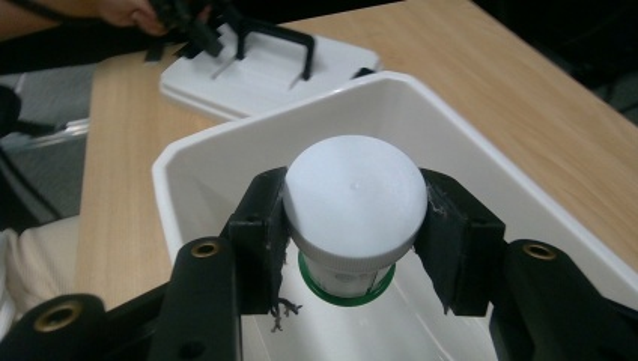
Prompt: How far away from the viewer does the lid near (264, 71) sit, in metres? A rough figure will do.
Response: roughly 0.40 m

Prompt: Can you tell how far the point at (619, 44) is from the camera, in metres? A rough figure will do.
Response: roughly 1.13 m

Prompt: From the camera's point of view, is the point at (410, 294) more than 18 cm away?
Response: yep

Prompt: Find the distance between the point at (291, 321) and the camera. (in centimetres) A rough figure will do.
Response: roughly 25 cm

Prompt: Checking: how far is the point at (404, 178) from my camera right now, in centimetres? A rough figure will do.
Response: roughly 8 cm

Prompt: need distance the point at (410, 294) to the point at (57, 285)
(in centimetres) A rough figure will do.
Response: roughly 33 cm

